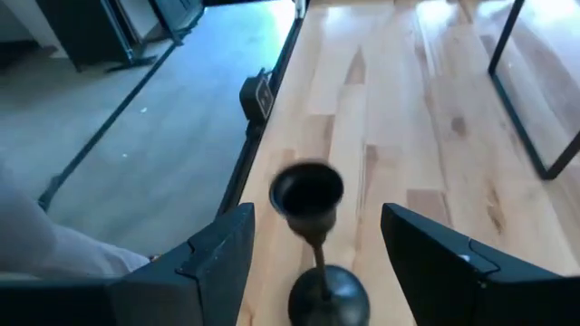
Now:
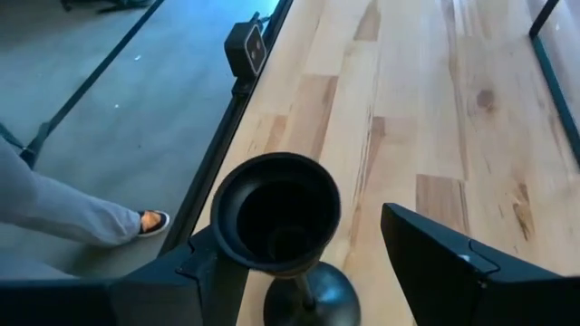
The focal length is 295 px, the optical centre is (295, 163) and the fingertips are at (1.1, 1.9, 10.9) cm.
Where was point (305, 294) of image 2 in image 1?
[324, 284]
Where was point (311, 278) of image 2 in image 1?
[327, 274]
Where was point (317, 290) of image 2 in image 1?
[333, 285]
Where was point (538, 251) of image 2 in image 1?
[511, 242]
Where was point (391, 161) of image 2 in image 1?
[384, 181]
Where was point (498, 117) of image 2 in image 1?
[470, 139]
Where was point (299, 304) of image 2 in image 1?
[318, 299]
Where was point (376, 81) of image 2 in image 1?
[366, 116]
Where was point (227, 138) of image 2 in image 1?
[244, 172]
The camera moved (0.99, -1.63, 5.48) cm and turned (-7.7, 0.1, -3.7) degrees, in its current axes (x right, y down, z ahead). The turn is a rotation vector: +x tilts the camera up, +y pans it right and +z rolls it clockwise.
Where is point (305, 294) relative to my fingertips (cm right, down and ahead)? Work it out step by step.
Match in image 1: (324, 284)
Lens distortion: small
Without the rotation = (324, 284) rotated by (7.7, -0.1, 3.7) degrees = (316, 241)
Shift in y = 241 - 294 = -53 px
Pixels from centre = 241 - 163 = 78 px
Depth = (focal length * move down - pixels from centre * move ahead) / shift = (295 * (-1.63) - 78 * 5.48) / (-53) = (-480.85 - 427.44) / (-53) = -908.29 / (-53) = 17.1 cm
Right of the camera = (x - centre x) * depth / focal length = (305 - 295) * 17.1 / 295 = 0.6 cm
Down from the camera = (y - centre y) * depth / focal length = (294 - 163) * 17.1 / 295 = 7.6 cm
Offset = (right, down, depth) - fingertips = (0.6, 7.6, 17.1) - (1.1, 1.9, 10.9) = (-0.5, 5.7, 6.2) cm
If I closed now, would that point be between the fingertips? no
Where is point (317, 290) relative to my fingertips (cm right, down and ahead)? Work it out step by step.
Match in image 1: (333, 285)
Lens distortion: small
Without the rotation = (333, 285) rotated by (7.7, -0.1, 3.7) degrees = (324, 243)
Shift in y = 243 - 290 = -47 px
Pixels from centre = 243 - 163 = 80 px
Depth = (focal length * move down - pixels from centre * move ahead) / shift = (295 * (-1.63) - 80 * 5.48) / (-47) = (-480.85 - 438.4) / (-47) = -919.25 / (-47) = 19.6 cm
Right of the camera = (x - centre x) * depth / focal length = (317 - 295) * 19.6 / 295 = 1.5 cm
Down from the camera = (y - centre y) * depth / focal length = (290 - 163) * 19.6 / 295 = 8.4 cm
Offset = (right, down, depth) - fingertips = (1.5, 8.4, 19.6) - (1.1, 1.9, 10.9) = (0.4, 6.5, 8.7) cm
If I closed now, would that point be between the fingertips? no
